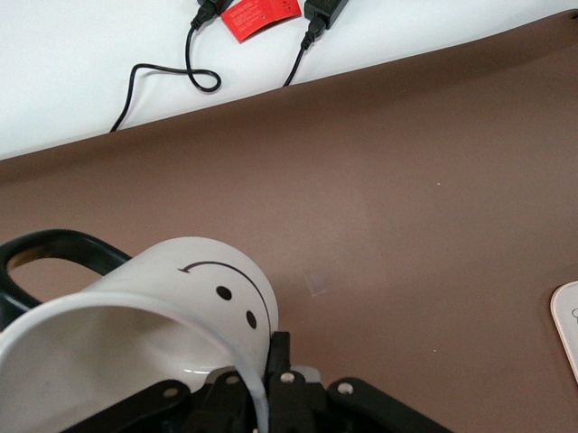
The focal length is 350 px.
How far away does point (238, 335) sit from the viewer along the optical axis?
0.377ft

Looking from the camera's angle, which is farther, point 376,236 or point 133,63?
point 133,63

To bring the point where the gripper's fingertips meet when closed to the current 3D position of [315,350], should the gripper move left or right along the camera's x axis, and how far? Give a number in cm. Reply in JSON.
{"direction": "right", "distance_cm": 4.1}

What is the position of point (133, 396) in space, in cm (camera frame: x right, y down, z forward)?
(-5.0, 5.5, 10.8)

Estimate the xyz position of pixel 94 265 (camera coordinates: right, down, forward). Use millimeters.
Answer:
(-104, 24, 183)

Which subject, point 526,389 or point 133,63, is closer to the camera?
point 526,389

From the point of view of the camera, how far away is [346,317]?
1.489ft

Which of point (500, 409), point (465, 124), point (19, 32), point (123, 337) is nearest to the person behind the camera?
point (123, 337)

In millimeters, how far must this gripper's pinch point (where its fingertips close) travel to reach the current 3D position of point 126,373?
69

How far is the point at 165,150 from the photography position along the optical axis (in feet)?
1.635

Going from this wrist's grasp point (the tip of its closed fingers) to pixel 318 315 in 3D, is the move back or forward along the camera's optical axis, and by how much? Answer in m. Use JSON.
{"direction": "forward", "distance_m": 0.291}

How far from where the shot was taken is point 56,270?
47.5 centimetres

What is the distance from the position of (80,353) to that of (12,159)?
1.635ft

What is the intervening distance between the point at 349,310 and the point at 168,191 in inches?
11.64

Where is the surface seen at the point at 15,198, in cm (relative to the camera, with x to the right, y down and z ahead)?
(-39.1, -3.2, 49.1)

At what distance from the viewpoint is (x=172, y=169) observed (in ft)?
1.619

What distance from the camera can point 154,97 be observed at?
0.518 metres

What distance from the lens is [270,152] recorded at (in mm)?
494

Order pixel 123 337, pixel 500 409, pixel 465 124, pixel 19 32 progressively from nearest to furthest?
pixel 123 337
pixel 500 409
pixel 465 124
pixel 19 32

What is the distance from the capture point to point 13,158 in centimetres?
50.2

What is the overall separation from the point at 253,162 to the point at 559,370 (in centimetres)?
47.8

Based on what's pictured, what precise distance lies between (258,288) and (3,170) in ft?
1.751

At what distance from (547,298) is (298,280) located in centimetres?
32.6

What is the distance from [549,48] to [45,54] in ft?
2.476

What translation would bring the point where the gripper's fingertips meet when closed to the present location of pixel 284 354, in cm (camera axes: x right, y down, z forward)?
(0.8, -0.9, -2.6)

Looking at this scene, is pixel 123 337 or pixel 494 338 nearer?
pixel 123 337

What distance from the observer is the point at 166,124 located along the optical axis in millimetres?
505
